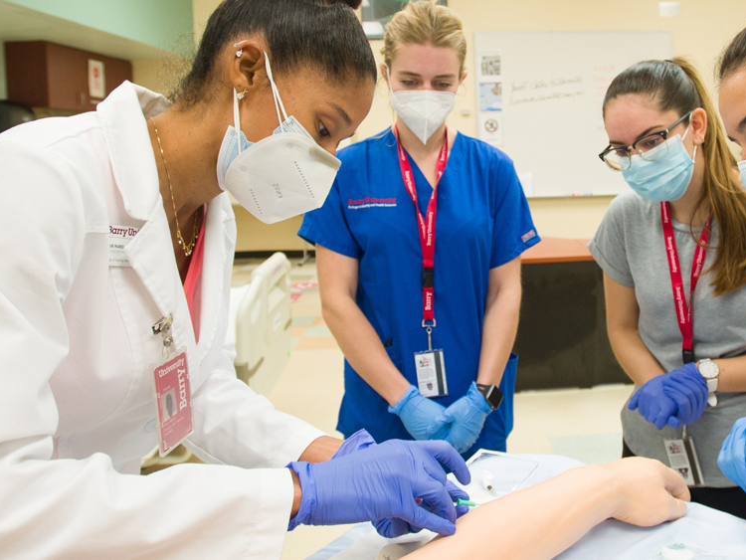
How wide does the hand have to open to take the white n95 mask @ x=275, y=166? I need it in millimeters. 107
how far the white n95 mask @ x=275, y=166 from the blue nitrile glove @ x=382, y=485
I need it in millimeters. 363
